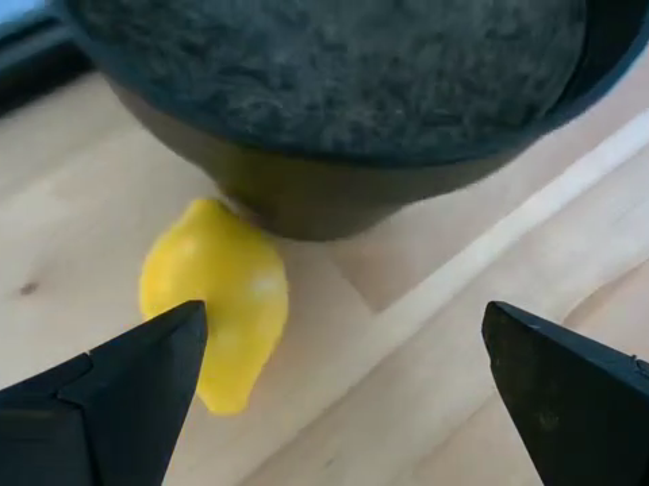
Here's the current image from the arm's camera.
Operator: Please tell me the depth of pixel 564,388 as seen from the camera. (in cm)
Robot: 7.9 centimeters.
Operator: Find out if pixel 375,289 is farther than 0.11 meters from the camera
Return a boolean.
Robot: True
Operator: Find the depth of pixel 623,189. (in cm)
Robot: 19.0 centimeters.
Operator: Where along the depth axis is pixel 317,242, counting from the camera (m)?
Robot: 0.170 meters.
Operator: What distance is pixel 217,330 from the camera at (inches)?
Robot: 5.0 inches.
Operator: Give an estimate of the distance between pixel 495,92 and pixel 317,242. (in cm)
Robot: 9.2 centimeters.
